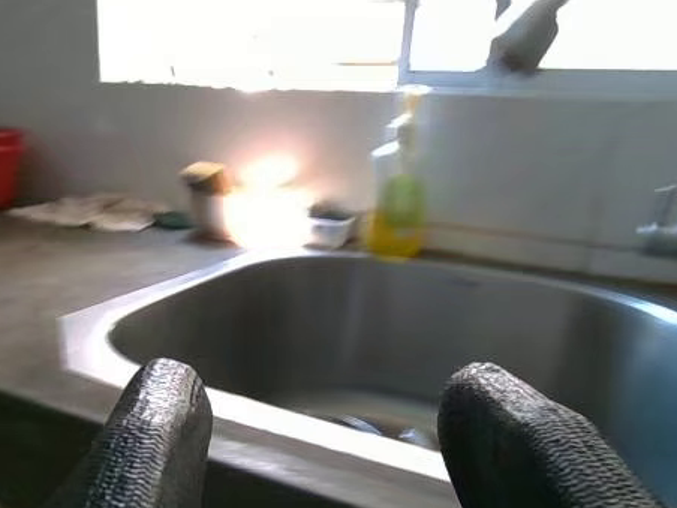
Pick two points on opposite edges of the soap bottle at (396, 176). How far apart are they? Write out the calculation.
True size ≈ 15.8 cm
Endpoints: (396, 119), (396, 256)
Apparent size = 256 - 119 = 137 px
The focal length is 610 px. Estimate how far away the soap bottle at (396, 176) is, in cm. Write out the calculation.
Distance = focal length · true size / apparent size = 610 · 15.8 / 137 = 70.4 cm
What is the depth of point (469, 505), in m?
0.091
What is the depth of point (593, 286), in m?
0.659
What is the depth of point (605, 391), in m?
0.617
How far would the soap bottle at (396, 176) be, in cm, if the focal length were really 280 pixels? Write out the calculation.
Distance = focal length · true size / apparent size = 280 · 15.8 / 137 = 32.3 cm
